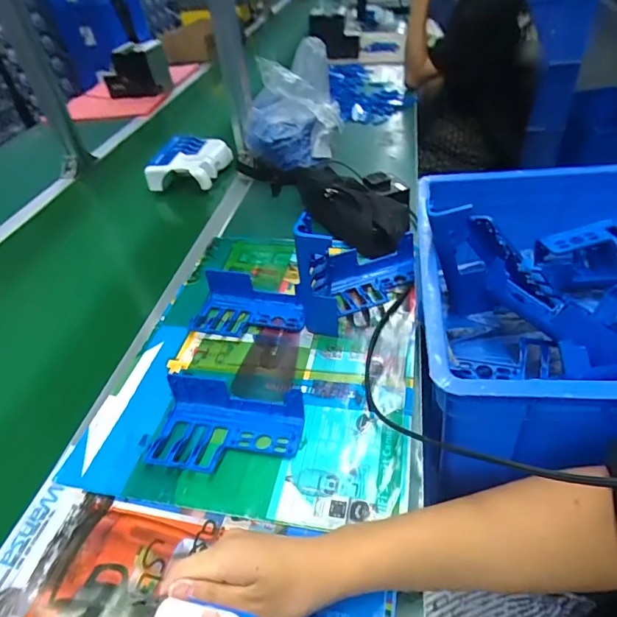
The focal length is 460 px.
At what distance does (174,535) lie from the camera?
1.401 ft

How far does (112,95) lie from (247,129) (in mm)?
829

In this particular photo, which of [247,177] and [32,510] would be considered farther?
[247,177]

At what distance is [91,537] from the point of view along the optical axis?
43.4 centimetres

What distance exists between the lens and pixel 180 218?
3.445ft

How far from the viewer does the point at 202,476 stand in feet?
1.536

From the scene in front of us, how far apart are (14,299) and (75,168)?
17.26 inches

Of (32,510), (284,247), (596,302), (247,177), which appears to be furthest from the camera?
(247,177)

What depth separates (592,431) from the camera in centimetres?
41.1

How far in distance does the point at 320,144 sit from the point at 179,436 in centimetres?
65.7

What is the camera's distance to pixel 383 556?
35.6cm

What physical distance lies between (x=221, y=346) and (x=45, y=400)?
108.7 cm

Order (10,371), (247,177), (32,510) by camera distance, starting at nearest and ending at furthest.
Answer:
(32,510) → (247,177) → (10,371)

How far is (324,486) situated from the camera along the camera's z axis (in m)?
0.451

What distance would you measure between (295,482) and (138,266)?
3.392ft

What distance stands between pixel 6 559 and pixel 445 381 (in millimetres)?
434

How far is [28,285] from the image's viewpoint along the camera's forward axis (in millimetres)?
1268

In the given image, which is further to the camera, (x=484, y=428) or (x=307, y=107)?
(x=307, y=107)

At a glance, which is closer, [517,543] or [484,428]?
[517,543]

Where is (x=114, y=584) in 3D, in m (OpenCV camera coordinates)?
(-0.169, 0.241, 0.400)

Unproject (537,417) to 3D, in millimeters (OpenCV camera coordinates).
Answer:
(206, 98, 412)

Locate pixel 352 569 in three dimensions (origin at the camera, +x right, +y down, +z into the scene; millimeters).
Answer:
(33, 199, 349)

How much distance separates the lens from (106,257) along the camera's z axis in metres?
1.287
